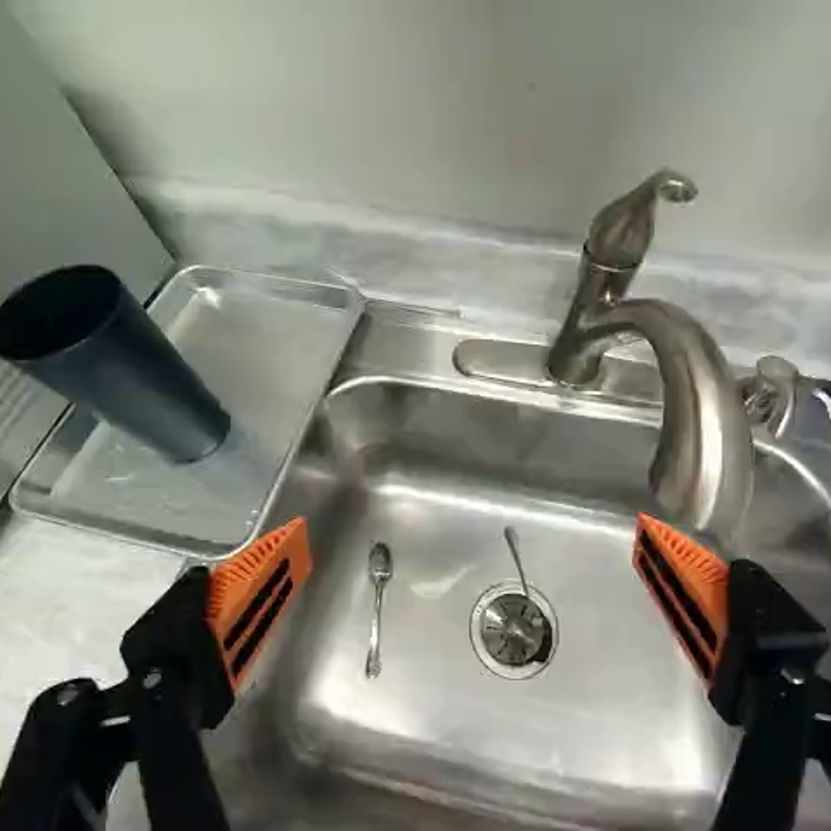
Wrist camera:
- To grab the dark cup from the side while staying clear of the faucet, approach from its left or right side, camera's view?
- Left.
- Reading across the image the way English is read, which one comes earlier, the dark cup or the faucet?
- The dark cup.
